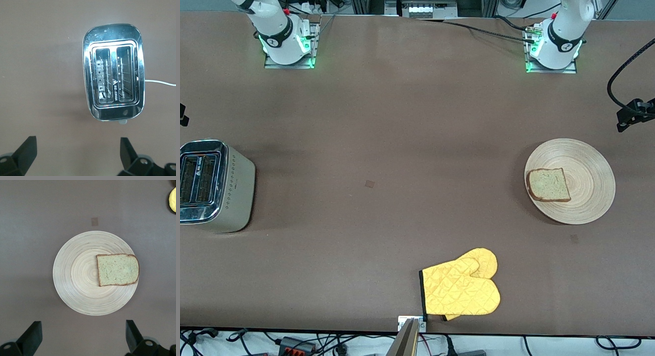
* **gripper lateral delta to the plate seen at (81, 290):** left 0.036 metres
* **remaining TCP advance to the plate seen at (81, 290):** 0.363 metres
